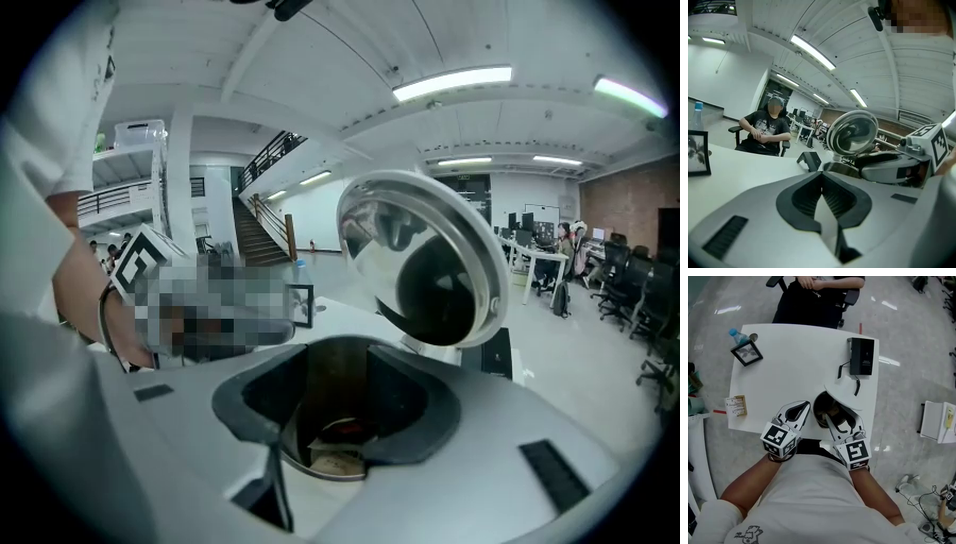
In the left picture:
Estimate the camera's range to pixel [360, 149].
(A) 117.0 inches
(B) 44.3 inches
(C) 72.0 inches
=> (A) 117.0 inches
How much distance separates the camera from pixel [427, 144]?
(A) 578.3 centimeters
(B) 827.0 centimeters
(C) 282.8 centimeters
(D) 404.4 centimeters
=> (C) 282.8 centimeters
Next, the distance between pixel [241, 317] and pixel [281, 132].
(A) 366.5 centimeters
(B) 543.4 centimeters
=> (B) 543.4 centimeters
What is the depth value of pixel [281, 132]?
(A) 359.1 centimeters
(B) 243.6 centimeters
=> (A) 359.1 centimeters
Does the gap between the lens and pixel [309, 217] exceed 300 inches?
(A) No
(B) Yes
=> (A) No
